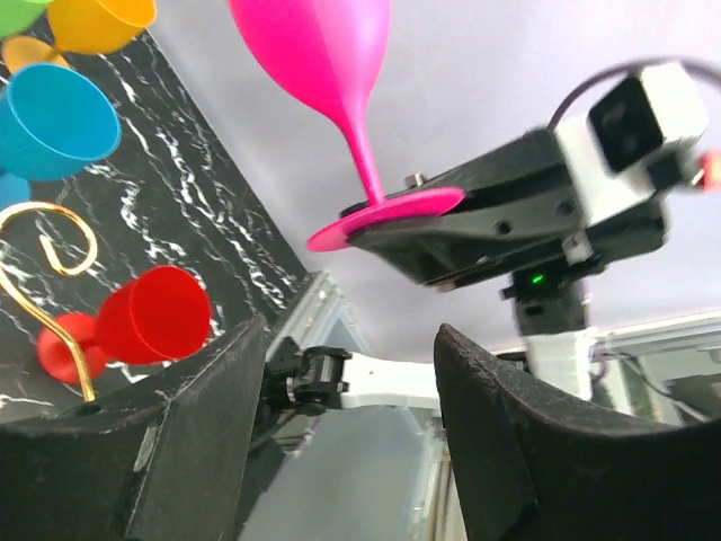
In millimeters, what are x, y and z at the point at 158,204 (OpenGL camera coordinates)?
(-267, 95, -604)

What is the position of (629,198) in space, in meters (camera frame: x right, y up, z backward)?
(0.149, 0.040, -0.236)

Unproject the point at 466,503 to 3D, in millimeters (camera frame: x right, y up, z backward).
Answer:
(27, -54, -102)

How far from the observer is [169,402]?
7.8cm

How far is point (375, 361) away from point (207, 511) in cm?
52.0

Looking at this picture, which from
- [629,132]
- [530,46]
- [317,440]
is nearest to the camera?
[629,132]

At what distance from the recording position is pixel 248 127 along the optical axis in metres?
0.75

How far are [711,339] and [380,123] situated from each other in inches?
24.48

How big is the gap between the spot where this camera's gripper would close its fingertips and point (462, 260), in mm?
121

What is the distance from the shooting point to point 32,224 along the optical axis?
462 mm

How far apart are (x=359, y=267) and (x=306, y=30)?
2.278 feet

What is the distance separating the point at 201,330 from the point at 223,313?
0.24 metres

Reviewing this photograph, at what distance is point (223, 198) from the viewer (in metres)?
0.71

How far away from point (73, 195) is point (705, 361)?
95.4cm

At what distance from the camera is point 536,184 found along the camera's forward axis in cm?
23.5

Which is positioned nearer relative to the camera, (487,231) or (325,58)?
(325,58)

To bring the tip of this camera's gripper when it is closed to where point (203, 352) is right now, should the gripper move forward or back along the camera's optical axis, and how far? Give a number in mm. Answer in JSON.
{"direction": "back", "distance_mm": 41}

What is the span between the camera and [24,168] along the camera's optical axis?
0.36m

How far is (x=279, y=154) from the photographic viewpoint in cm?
76.0

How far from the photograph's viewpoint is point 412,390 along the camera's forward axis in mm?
578

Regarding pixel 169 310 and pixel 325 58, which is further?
pixel 169 310

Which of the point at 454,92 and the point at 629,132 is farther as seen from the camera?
the point at 454,92

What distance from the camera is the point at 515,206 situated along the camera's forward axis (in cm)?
22.6

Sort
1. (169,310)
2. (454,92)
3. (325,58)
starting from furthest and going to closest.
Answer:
(454,92) → (169,310) → (325,58)

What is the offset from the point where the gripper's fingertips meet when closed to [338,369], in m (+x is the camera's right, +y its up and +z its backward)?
(-0.017, -0.110, -0.450)

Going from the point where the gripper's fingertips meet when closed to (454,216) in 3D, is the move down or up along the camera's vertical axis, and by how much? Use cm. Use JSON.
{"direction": "up", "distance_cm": 4.7}

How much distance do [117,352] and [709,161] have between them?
16.87 inches
